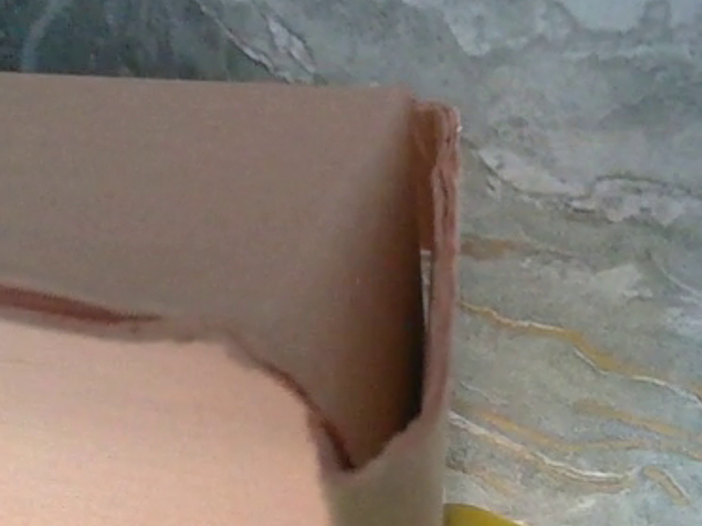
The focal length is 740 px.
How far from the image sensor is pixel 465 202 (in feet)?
0.301

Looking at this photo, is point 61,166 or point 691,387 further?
point 691,387

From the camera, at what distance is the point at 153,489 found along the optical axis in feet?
0.365

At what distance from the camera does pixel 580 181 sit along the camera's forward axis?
0.281 ft

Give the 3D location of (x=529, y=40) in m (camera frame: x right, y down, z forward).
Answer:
(0.020, -0.025, 0.080)

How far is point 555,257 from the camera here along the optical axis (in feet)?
0.300

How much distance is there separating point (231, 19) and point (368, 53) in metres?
0.018

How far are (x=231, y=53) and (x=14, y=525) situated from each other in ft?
0.291

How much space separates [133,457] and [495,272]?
0.058 metres

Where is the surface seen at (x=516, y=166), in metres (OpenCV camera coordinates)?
(0.020, -0.012, 0.087)

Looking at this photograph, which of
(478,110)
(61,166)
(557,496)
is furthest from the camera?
(557,496)

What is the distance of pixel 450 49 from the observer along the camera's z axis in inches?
3.29

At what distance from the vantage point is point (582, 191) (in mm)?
86

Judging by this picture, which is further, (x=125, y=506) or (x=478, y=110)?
(x=125, y=506)

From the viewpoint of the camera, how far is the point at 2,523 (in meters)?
0.127

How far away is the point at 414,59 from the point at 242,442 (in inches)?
2.16

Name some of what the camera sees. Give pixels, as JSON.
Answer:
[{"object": "doubled-over wall", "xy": [365, 291]}]

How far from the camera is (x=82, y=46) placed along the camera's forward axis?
0.099 m
